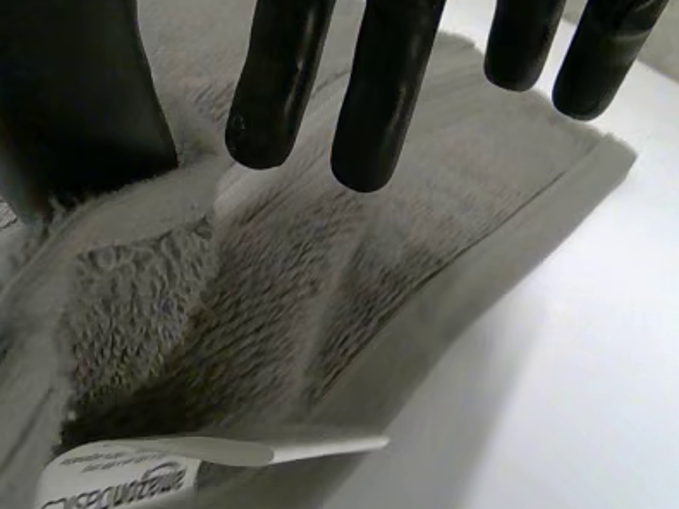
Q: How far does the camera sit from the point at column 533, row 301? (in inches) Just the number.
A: 14.7
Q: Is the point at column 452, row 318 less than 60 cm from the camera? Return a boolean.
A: True
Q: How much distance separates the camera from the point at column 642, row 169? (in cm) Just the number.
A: 48.9
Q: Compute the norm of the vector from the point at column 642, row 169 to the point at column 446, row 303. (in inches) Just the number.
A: 9.1
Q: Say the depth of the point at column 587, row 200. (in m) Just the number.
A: 0.444
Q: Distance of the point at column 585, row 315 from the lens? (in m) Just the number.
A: 0.376
